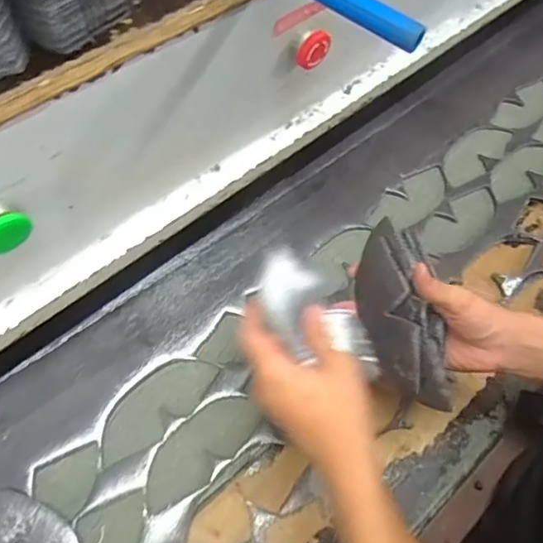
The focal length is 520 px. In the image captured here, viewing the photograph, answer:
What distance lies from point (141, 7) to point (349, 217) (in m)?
0.384

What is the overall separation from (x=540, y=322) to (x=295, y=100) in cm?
34.7

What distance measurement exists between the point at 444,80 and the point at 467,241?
269 mm

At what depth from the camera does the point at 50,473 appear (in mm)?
515

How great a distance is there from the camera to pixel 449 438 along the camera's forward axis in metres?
0.570

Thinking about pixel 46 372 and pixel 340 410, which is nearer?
pixel 340 410

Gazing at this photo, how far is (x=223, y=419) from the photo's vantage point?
55.3cm

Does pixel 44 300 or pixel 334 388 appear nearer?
pixel 334 388

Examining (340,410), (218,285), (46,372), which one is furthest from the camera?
(218,285)

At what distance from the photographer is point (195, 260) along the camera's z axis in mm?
627

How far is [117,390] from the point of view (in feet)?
1.809

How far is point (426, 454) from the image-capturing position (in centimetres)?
55.9

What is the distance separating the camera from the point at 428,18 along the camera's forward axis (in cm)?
71.1

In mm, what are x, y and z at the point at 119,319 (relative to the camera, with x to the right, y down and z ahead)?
(-171, 52, 587)

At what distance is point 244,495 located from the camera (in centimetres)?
52.6

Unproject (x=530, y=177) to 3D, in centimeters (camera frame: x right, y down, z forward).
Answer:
(35.2, -12.9, 71.5)

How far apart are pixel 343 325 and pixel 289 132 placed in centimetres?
25.0

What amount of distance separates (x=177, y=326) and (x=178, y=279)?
0.059m

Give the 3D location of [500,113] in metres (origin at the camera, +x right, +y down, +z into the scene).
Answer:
(0.338, -0.234, 0.768)

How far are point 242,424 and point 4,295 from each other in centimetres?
26.5

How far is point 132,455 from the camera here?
0.529m

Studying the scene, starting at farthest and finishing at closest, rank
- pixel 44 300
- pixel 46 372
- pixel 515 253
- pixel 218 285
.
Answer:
pixel 515 253, pixel 218 285, pixel 46 372, pixel 44 300

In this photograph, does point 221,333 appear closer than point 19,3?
No
